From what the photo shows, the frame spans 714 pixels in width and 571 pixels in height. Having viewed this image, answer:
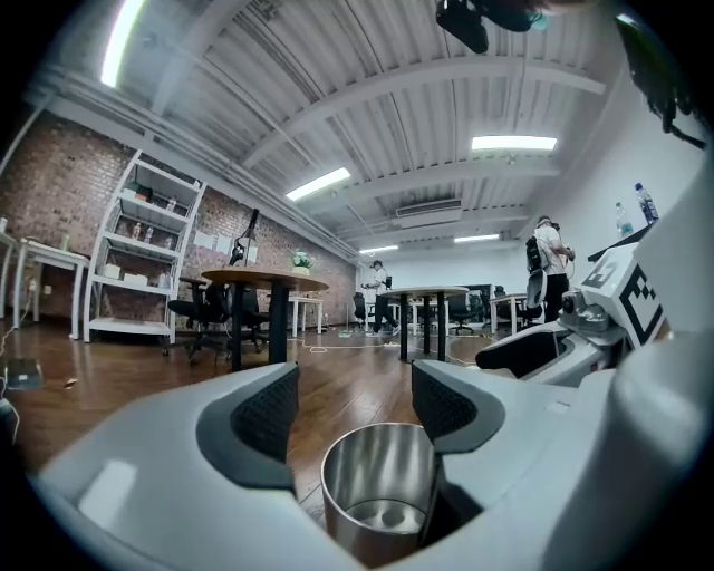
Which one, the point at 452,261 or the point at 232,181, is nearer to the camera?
the point at 232,181

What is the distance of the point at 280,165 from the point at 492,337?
16.380 feet

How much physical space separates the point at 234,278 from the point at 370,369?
1317 millimetres

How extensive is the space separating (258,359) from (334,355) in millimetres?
837

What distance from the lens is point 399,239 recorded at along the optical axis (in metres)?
5.29

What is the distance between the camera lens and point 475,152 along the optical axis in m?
2.05

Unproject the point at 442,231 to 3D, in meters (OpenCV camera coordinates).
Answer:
(2.576, -1.497, 4.637)

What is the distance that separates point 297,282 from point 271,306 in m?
0.24

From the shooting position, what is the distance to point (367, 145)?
2237 millimetres

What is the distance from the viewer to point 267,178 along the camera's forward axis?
9.219ft

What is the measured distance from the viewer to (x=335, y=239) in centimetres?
479.9

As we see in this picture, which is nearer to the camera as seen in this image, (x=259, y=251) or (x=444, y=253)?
(x=259, y=251)

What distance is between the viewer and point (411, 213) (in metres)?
3.48

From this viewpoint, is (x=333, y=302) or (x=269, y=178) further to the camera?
(x=333, y=302)

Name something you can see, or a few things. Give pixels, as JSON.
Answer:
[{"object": "person", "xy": [549, 262]}]

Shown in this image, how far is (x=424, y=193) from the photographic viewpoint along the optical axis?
329.9cm

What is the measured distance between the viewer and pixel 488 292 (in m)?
4.32

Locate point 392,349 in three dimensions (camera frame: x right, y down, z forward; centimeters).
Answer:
(48.7, 94.2, 218.7)
